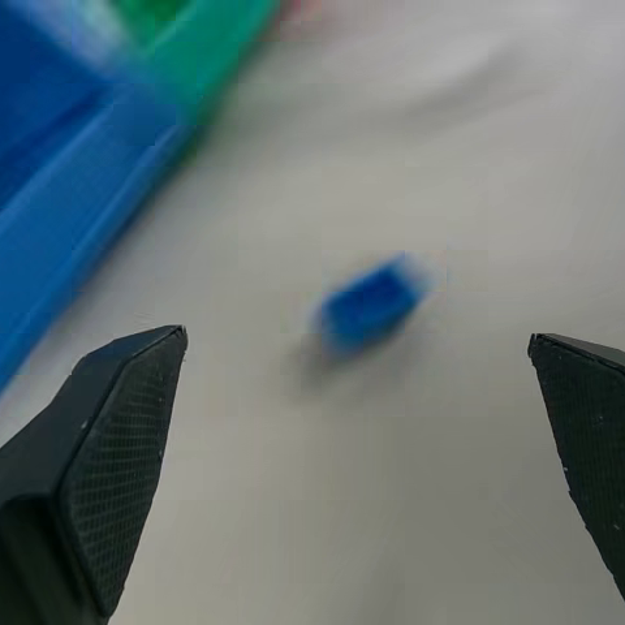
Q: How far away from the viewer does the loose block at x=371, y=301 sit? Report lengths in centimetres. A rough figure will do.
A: Approximately 16 cm.
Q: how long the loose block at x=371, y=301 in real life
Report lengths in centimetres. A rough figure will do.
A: Around 4 cm long.
